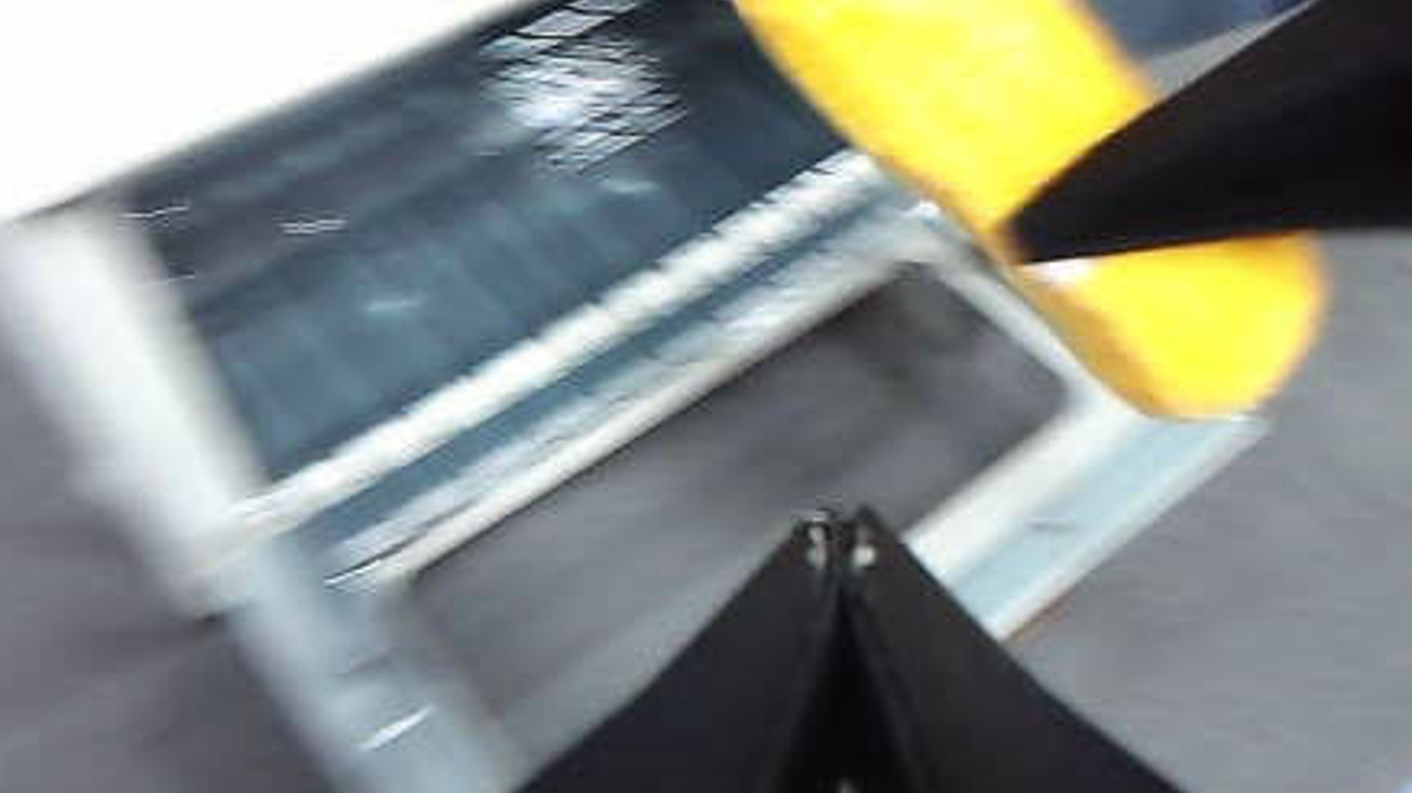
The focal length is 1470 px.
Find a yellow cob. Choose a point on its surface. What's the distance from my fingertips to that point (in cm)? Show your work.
Where the fingertips would meet: at (852, 613), depth ~ 12.3 cm
Yellow cob: at (995, 111), depth ~ 19.9 cm
Ahead = object depth - fingertip depth = 19.9 - 12.3 = 7.6 cm
Right of the fingertips ~ 2.0 cm
Down from the fingertips ~ -5.0 cm
Straight-line distance = sqrt(ahead**2 + right**2 + down**2) = sqrt(7.6**2 + 2.0**2 + (-5.0)**2) = 9.3 cm
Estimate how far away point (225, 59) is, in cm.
34.3
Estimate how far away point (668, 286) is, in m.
0.515
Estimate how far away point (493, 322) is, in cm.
49.6
